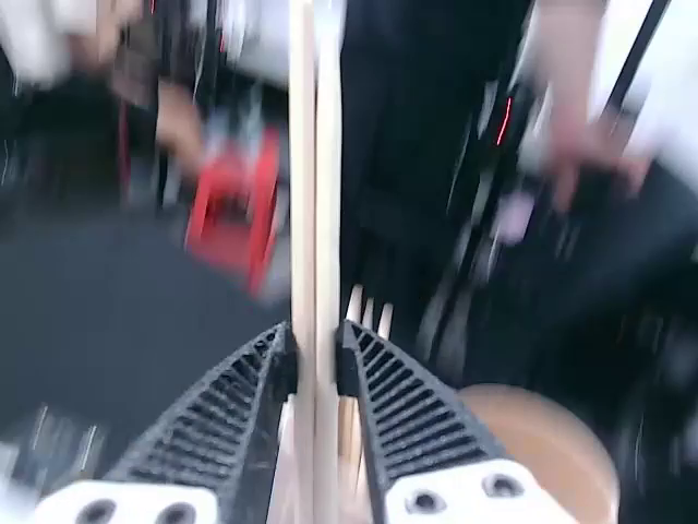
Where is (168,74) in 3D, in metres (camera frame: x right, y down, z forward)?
(-0.600, -0.619, 1.712)

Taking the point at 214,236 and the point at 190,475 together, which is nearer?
the point at 190,475

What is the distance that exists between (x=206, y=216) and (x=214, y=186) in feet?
0.360

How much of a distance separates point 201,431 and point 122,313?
438mm

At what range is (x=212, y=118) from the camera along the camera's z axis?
5.857ft

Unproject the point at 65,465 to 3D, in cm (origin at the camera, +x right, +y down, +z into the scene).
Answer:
(-19.2, 14.6, 34.5)

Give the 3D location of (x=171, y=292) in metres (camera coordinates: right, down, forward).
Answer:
(-0.181, 0.039, 0.524)

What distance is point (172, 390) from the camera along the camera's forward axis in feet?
1.375

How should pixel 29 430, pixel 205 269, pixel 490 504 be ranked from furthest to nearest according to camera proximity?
pixel 205 269, pixel 29 430, pixel 490 504

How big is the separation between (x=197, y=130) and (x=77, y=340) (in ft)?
4.495

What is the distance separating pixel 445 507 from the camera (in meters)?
0.073

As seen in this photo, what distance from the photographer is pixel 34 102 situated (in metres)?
1.565

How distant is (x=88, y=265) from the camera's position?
531mm

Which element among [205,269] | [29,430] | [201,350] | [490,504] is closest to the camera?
[490,504]

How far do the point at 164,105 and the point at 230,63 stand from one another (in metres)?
0.342

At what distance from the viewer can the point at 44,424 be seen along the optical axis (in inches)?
14.46

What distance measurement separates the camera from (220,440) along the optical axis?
0.087m

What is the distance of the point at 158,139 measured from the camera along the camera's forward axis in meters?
1.671

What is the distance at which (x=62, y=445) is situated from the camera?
357 millimetres

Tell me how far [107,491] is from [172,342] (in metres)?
0.415

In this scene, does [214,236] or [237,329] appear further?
[214,236]

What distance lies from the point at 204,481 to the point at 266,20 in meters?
2.125
